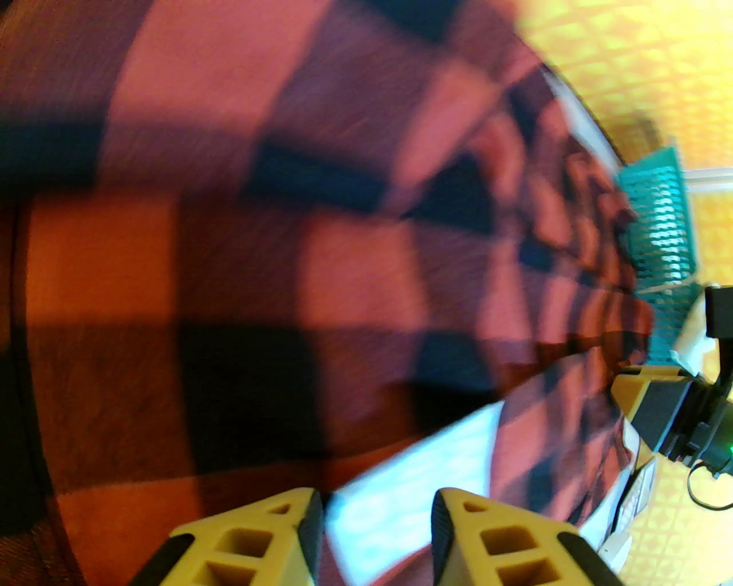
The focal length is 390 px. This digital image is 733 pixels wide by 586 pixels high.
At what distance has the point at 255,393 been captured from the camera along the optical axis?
93 millimetres

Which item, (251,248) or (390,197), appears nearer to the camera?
(251,248)

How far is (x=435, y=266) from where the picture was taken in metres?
0.134

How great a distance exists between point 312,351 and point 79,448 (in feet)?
0.225

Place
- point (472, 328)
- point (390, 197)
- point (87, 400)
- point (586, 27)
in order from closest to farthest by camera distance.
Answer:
point (87, 400), point (390, 197), point (472, 328), point (586, 27)

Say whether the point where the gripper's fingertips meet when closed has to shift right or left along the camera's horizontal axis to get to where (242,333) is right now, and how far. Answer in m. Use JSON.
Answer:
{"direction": "left", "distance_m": 0.026}

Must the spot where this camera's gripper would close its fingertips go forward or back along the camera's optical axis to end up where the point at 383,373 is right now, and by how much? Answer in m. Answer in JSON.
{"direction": "forward", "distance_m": 0.025}

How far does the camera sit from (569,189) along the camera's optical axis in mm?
240

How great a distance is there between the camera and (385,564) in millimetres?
107

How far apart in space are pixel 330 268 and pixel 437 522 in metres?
0.074

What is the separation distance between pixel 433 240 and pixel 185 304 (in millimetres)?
87

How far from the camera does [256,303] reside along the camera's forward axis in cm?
9.5

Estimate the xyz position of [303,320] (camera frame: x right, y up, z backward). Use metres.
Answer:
(-0.017, -0.004, -0.103)

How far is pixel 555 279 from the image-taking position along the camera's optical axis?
0.675ft

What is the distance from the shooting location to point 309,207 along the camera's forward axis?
103 millimetres

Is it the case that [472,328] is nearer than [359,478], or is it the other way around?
[359,478]

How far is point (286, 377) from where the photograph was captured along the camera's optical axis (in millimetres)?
99

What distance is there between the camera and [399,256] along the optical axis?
4.89 inches

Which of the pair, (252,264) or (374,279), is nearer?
(252,264)

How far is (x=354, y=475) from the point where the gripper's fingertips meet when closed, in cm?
1.6

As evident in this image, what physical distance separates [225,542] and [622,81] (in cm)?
48.8

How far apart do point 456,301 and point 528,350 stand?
60 mm

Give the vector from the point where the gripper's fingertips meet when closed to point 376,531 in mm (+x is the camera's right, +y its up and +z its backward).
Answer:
(9, -27, -15)

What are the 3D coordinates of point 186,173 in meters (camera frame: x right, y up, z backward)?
(-0.043, 0.031, -0.080)

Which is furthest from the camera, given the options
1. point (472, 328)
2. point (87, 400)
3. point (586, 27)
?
point (586, 27)

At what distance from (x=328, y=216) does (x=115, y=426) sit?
0.081m

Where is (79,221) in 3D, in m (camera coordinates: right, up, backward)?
(-0.065, 0.019, -0.066)
